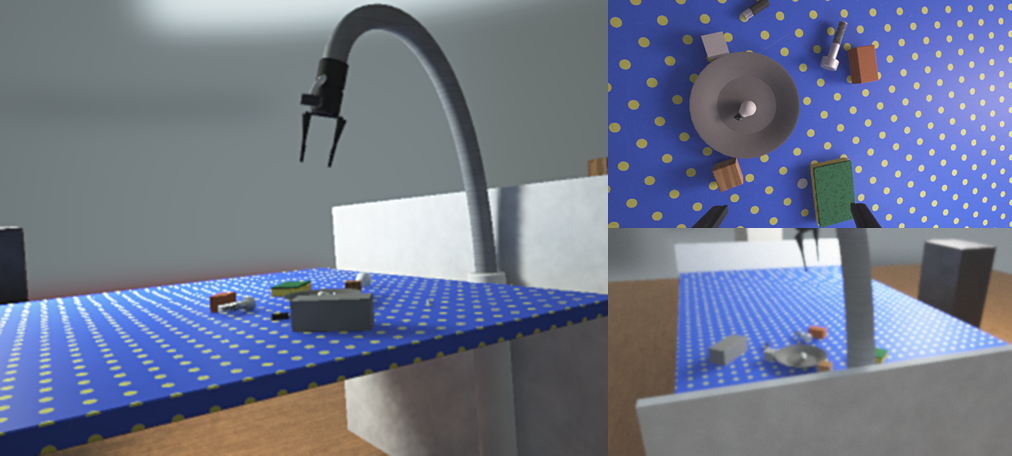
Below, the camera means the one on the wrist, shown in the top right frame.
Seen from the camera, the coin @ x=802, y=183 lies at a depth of 0.443 metres.
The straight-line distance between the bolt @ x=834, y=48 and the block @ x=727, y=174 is 0.271 metres.
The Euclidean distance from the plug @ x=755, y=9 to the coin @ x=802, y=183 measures 0.309 metres.
